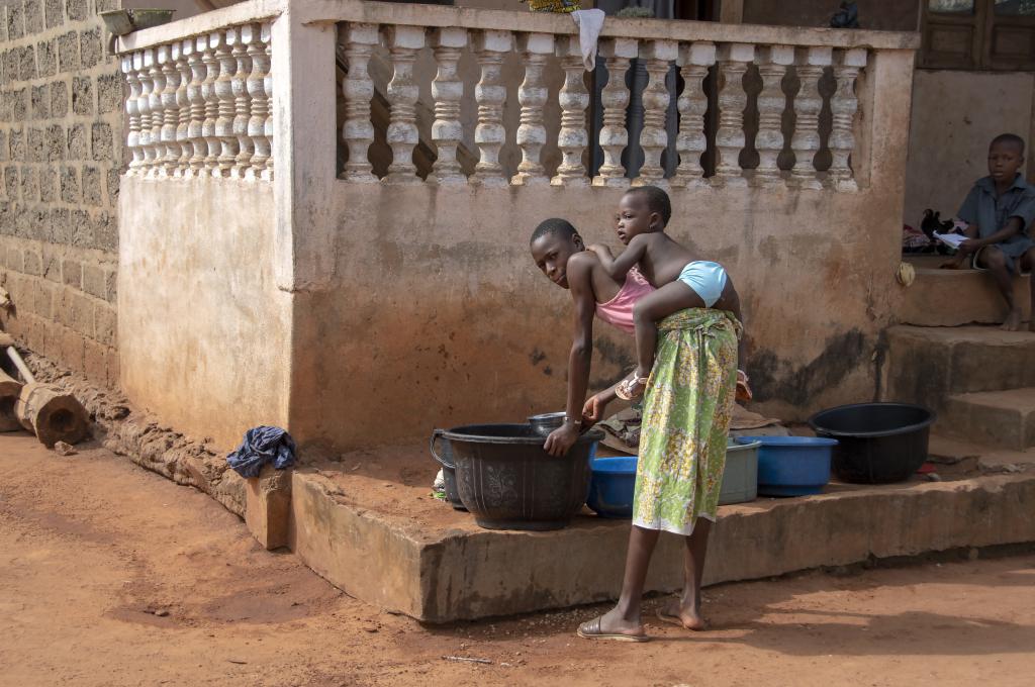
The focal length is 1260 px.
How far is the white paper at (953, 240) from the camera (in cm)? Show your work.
Endpoints: (933, 234), (962, 243)
Actual span ~ 17.8 cm
Apparent span = sqrt((962 - 933)**2 + (243 - 234)**2) = 30 px
Distance = focal length * actual span / apparent span = 1260 * 17.8 / 30 = 747.6 cm
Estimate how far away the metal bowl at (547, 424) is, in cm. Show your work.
Endpoints: (528, 422), (566, 416)
Actual span ~ 16.8 cm
Apparent span = sqrt((566 - 528)**2 + (422 - 416)**2) = 38 px
Distance = focal length * actual span / apparent span = 1260 * 16.8 / 38 = 557.1 cm
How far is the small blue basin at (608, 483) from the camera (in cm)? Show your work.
Endpoints: (611, 456), (611, 518)
Actual span ~ 25.7 cm
Apparent span = 518 - 456 = 62 px
Distance = focal length * actual span / apparent span = 1260 * 25.7 / 62 = 522.3 cm
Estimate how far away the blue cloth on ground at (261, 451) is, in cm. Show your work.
Endpoints: (226, 457), (296, 457)
Actual span ~ 32.8 cm
Apparent span = 296 - 226 = 70 px
Distance = focal length * actual span / apparent span = 1260 * 32.8 / 70 = 590.4 cm
